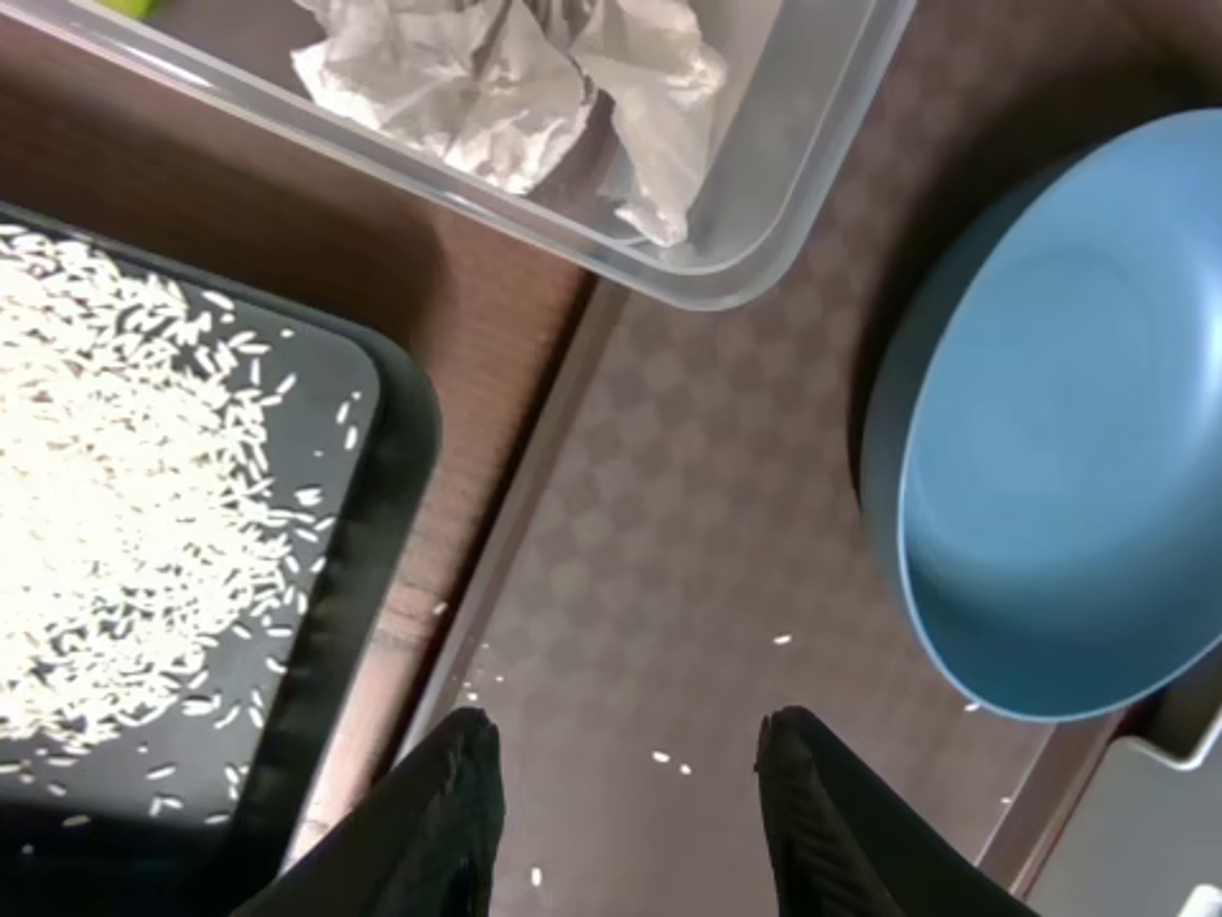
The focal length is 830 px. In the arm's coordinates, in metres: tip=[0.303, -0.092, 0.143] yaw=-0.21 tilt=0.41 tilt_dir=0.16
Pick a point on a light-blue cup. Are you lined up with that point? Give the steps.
Light-blue cup: at (1116, 393)
Where the gripper would land: (426, 444)
Offset right in the picture ~ 0.261 m
Offset up in the picture ~ -0.010 m (measured parallel to the ground, though from here the point appears above the landing spot)
Picture right, in the arm's axes = (cos(yaw), sin(yaw)) = (cos(-0.21), sin(-0.21)) = (0.978, -0.208)
Picture up, in the arm's axes = (-sin(yaw), cos(yaw)) = (0.208, 0.978)
Move = offset right * picture right + offset up * picture up = 0.261 * (0.978, -0.208) + (-0.010) * (0.208, 0.978) = (0.253, -0.064) m
Goal = tip + move = (0.303, -0.092) + (0.253, -0.064) = (0.556, -0.156) m
Length of the move = sqrt(0.253**2 + (-0.064)**2) = 0.261 m
Lined up (within 0.02 m)? 0.261 >= 0.02, so no
